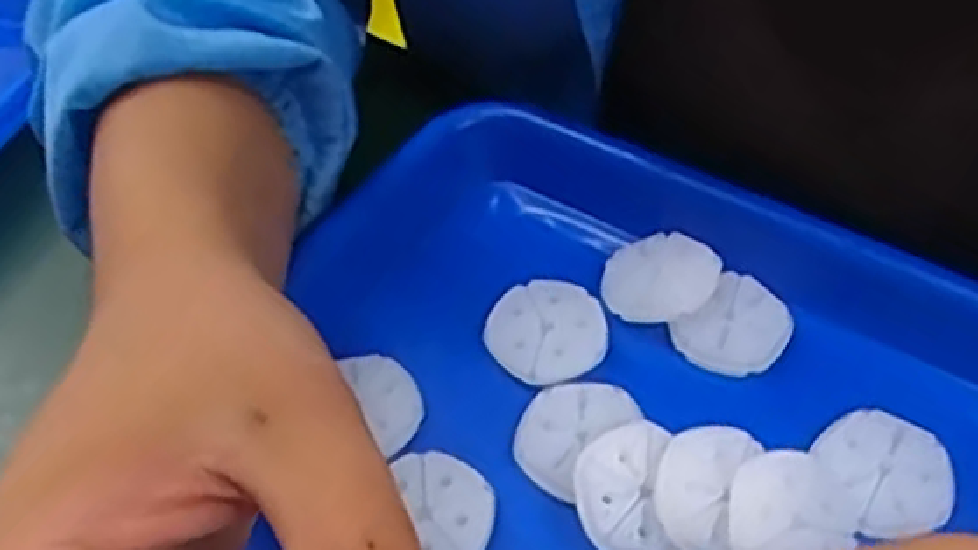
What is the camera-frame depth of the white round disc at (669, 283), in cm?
33.2
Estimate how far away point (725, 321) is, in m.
0.32
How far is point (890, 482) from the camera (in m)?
0.29
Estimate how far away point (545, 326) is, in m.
0.32
